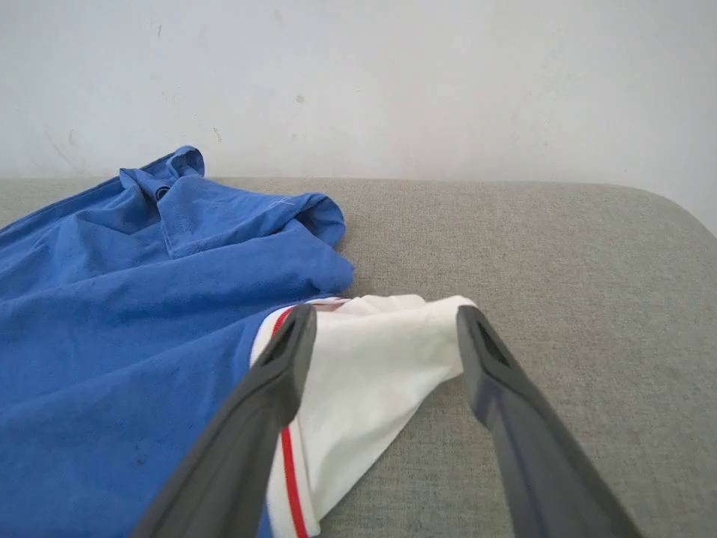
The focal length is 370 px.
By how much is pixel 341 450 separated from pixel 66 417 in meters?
0.134

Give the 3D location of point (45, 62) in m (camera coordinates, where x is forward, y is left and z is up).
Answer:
(0.479, 0.400, 0.264)

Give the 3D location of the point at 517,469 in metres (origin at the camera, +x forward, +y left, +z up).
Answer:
(0.063, -0.028, -0.035)

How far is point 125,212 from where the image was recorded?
309 millimetres

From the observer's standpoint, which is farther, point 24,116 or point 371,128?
point 24,116

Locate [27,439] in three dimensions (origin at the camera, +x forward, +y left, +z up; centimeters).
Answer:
(18.4, 16.0, -8.3)

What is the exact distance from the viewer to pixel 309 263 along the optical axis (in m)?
0.234

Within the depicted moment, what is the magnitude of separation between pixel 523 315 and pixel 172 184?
0.309 m

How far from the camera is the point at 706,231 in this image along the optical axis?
1.064ft

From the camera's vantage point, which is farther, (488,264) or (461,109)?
(461,109)

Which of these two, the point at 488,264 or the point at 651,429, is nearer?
the point at 651,429

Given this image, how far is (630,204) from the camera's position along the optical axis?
0.348 metres

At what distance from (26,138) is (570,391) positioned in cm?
76.2

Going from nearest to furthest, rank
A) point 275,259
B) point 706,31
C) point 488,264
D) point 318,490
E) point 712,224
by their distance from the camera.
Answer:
point 318,490 < point 275,259 < point 488,264 < point 706,31 < point 712,224

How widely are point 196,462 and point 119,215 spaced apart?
302 mm

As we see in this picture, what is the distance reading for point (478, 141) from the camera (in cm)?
46.0

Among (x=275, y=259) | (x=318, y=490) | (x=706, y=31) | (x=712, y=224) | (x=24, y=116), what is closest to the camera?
(x=318, y=490)

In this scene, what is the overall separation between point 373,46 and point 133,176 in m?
0.280

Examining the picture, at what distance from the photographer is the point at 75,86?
1.633 ft

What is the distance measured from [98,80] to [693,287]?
681 mm

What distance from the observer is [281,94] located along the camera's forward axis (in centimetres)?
46.3

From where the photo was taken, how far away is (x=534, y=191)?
372 mm

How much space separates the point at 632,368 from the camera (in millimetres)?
208
